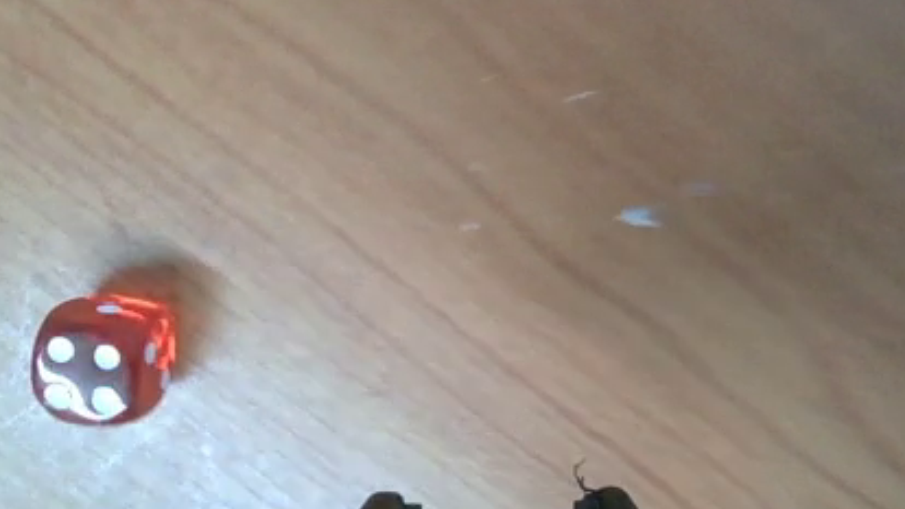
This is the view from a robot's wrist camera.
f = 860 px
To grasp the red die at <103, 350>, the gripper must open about 2 cm.
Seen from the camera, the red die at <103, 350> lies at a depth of 12 cm.
